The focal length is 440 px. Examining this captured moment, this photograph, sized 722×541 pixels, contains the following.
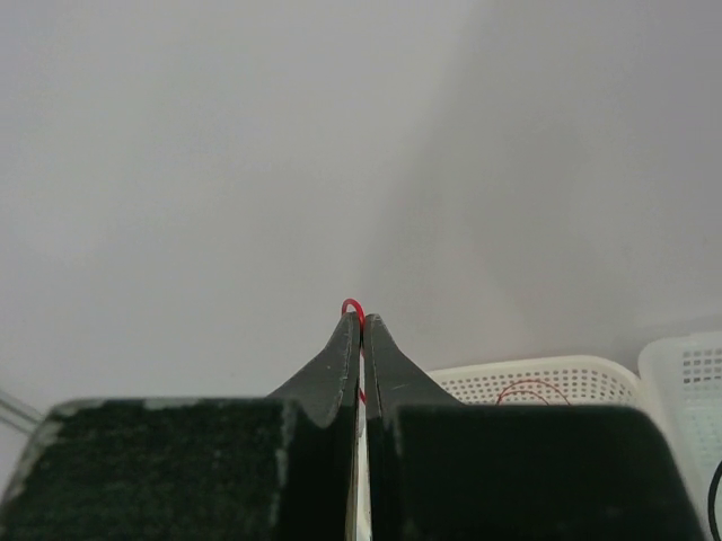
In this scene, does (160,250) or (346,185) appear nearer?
(346,185)

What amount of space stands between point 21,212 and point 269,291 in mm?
279

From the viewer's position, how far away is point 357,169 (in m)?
0.424

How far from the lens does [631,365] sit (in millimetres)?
610

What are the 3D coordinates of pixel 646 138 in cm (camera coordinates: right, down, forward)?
(25.2, -12.1, 39.1)

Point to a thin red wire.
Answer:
(353, 304)

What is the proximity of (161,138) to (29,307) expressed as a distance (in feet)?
1.146

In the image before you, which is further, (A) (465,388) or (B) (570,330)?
(A) (465,388)

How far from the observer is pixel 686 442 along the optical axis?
0.507 meters

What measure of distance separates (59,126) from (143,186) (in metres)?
0.087

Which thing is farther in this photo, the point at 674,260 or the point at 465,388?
the point at 465,388

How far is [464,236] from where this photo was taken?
47.2cm

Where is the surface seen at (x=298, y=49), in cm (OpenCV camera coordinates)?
(-5.5, -18.1, 35.4)

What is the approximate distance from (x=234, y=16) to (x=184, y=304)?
1.152 ft

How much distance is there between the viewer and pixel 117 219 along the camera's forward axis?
0.475 m

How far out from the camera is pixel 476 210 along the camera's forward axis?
1.477ft

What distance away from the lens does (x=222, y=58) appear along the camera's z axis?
1.186 feet

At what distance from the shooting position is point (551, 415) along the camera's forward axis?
0.033 metres
